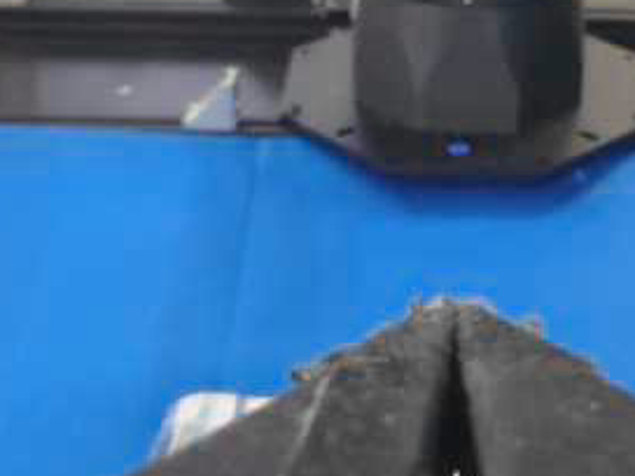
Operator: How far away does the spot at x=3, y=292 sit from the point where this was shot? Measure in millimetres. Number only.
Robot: 720
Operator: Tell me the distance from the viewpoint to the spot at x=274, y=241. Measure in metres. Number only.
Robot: 0.758
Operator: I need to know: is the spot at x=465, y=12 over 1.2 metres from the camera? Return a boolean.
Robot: false
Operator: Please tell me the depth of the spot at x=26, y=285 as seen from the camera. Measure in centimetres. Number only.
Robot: 72.4
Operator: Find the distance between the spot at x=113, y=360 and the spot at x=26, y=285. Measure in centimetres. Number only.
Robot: 8.0
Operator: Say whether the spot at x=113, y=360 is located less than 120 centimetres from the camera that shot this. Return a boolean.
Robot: true
